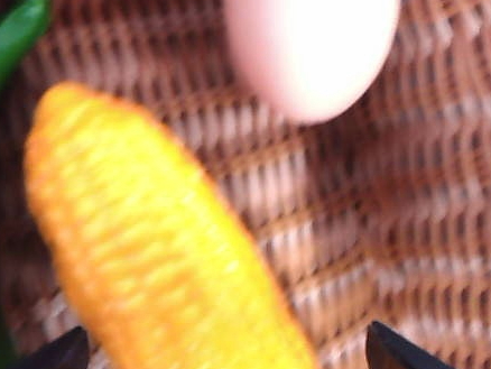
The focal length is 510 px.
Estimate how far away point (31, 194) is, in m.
0.118
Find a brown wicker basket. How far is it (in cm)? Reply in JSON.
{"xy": [445, 238], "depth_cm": 14.4}
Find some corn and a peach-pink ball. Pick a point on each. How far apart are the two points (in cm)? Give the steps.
Corn: pixel (188, 317), depth: about 11.2 cm
Peach-pink ball: pixel (311, 25), depth: about 12.1 cm
Offset in the image plane: about 7.3 cm
Depth offset = 12.1 - 11.2 = 0.9 cm
Distance = sqrt(offset in the image plane^2 + depth offset^2) = sqrt(7.3^2 + 0.9^2) = 7.4 cm
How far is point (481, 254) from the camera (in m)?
0.138
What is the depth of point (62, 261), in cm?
11.6
